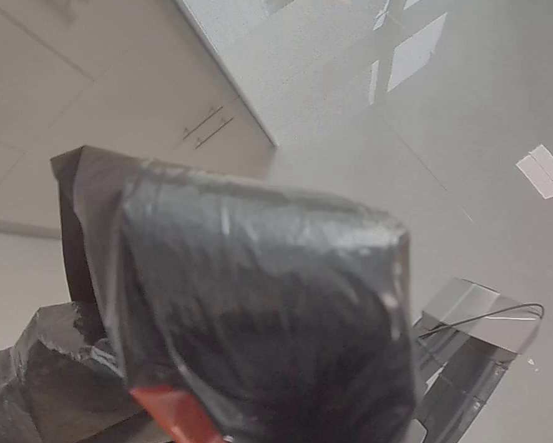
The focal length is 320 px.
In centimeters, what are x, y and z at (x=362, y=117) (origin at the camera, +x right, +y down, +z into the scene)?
(34.6, -41.9, 123.1)

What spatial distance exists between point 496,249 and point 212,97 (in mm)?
1117

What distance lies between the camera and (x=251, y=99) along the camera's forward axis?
135.0 cm

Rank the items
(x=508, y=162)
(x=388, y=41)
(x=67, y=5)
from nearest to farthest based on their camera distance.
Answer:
1. (x=67, y=5)
2. (x=508, y=162)
3. (x=388, y=41)

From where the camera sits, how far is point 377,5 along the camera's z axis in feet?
4.204

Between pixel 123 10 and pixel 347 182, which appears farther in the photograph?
pixel 347 182

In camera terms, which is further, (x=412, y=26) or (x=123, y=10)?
(x=412, y=26)

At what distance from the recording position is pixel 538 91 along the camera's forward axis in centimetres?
105.9

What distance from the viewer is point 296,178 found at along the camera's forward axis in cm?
125.2

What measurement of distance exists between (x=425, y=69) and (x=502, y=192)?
60.9cm

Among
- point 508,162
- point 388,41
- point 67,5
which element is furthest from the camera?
point 388,41

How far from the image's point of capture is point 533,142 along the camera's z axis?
1048mm

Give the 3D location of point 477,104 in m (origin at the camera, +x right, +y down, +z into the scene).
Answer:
(0.828, -0.481, 1.123)

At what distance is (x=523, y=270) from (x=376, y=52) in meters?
1.096

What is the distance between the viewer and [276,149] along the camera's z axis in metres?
1.295

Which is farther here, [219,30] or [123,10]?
[219,30]

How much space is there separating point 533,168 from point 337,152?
81.4 centimetres

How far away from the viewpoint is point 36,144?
1.964 ft

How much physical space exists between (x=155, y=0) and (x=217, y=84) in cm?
31.6

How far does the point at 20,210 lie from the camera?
28.05 inches

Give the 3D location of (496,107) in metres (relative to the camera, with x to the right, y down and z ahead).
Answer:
(0.909, -0.469, 1.103)

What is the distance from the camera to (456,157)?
3.685ft

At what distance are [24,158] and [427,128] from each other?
130.2 cm
